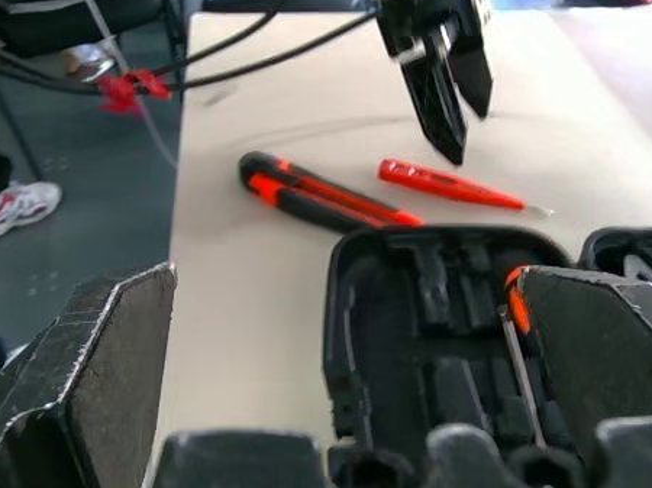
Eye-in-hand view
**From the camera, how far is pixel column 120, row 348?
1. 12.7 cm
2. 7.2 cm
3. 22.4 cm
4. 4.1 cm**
2

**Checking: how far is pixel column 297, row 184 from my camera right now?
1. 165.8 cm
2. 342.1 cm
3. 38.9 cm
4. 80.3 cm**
3

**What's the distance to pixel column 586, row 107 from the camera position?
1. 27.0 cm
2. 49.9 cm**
2

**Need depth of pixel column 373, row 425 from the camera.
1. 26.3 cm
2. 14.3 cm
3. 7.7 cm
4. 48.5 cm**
1

